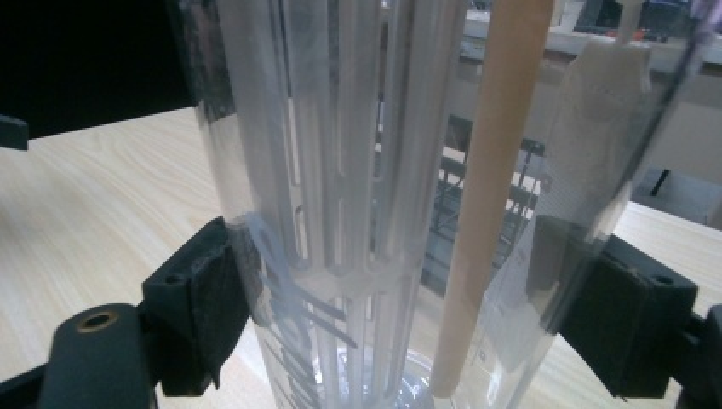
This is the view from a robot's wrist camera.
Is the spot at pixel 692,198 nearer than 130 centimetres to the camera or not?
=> no
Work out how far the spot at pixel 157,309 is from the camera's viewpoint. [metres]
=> about 0.064 metres
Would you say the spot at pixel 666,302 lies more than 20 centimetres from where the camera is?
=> no
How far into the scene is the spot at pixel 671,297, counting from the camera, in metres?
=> about 0.063 metres
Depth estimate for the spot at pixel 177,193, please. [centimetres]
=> about 36.7 centimetres
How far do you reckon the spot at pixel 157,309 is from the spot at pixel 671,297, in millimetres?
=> about 89 millimetres
